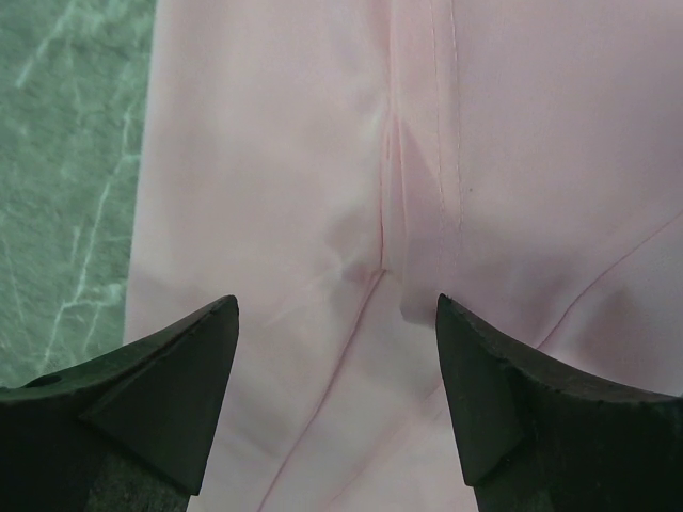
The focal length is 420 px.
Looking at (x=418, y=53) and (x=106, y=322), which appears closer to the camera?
(x=418, y=53)

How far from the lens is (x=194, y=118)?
0.194 meters

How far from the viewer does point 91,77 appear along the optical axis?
212 mm

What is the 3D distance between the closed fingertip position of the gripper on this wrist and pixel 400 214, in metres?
0.045

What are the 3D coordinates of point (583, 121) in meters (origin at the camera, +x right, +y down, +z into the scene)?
(0.073, -0.042, 0.131)

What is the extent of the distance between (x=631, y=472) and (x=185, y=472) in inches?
3.74

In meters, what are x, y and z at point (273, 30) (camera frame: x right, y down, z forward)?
(-0.030, -0.087, 0.163)

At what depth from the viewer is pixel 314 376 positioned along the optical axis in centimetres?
22.0

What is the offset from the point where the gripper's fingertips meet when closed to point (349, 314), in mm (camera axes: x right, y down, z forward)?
(5, 10, 47)

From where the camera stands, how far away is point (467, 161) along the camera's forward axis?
15.0 cm

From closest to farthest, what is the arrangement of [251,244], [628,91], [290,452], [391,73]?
1. [628,91]
2. [391,73]
3. [251,244]
4. [290,452]

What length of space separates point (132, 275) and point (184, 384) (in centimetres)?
17.9

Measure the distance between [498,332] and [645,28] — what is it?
9.6 centimetres

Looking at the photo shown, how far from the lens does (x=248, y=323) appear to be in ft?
0.746

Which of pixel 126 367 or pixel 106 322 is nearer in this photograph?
pixel 126 367

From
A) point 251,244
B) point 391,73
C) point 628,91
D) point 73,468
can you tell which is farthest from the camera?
point 251,244

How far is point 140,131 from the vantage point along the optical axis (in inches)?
8.30

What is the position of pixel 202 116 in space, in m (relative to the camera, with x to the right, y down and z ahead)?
(-0.068, -0.063, 0.192)

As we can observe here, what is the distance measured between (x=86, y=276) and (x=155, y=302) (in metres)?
0.062

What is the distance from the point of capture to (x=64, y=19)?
205mm

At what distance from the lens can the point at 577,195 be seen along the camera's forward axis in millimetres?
138

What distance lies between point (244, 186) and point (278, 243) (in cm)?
3.1

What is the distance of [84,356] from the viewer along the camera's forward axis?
1.039 ft

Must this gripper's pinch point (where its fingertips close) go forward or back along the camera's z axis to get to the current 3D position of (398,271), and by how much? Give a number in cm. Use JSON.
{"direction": "forward", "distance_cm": 2.6}

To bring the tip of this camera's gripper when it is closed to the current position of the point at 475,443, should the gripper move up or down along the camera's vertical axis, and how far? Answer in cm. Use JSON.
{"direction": "down", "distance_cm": 2.7}

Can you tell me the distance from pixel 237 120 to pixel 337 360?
0.123m

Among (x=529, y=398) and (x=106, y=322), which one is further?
(x=106, y=322)
